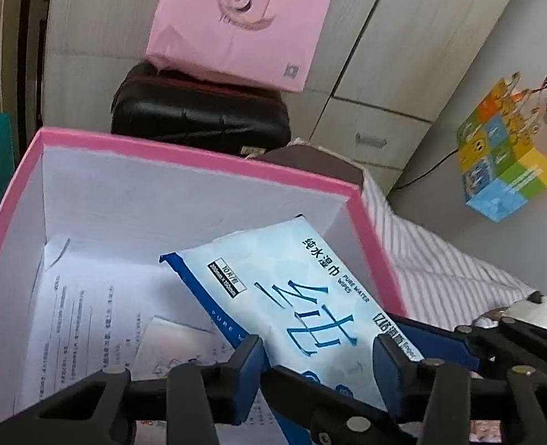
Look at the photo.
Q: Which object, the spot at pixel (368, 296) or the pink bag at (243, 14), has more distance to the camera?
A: The pink bag at (243, 14) is deeper.
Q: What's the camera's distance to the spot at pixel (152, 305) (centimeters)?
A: The camera is 27.7 centimeters from the spot at pixel (152, 305).
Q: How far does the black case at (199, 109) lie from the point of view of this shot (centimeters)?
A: Its depth is about 75.1 centimeters.
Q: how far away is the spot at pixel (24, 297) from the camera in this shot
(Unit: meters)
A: About 0.213 meters from the camera.
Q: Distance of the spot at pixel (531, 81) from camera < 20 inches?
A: no
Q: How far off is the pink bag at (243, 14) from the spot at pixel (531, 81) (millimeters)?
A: It's about 652 millimeters.
